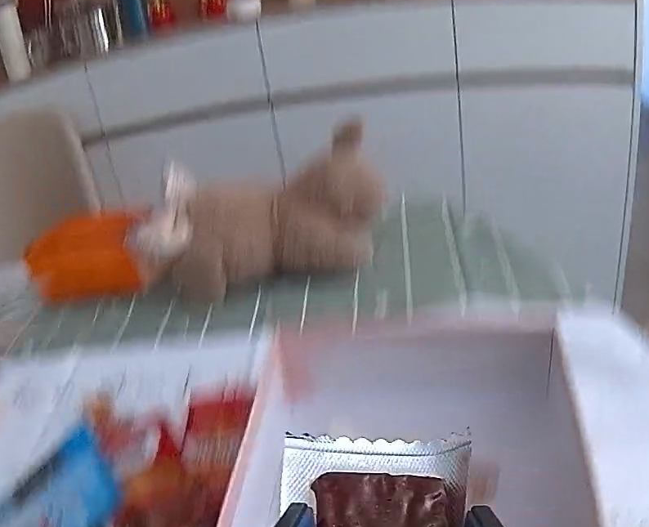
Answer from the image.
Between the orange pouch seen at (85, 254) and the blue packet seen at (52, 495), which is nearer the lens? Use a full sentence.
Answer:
Of the blue packet seen at (52, 495) and the orange pouch seen at (85, 254), the lower depth value goes to the blue packet.
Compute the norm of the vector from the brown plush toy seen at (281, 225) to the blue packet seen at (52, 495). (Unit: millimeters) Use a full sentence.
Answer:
The brown plush toy seen at (281, 225) and the blue packet seen at (52, 495) are 322 mm apart.
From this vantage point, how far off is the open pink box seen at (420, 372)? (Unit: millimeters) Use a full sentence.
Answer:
The camera's distance to the open pink box seen at (420, 372) comes out to 418 mm.
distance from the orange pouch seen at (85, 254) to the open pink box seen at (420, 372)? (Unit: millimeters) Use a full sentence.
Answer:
The vector from the orange pouch seen at (85, 254) to the open pink box seen at (420, 372) has a length of 402 mm.
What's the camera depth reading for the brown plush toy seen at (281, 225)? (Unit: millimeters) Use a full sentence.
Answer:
From the viewpoint of this photo, the brown plush toy seen at (281, 225) is 581 mm away.
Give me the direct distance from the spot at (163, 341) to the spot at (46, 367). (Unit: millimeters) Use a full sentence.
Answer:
A straight line from the spot at (163, 341) to the spot at (46, 367) would be 130 mm long.
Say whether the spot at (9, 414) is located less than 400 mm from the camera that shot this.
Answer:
No
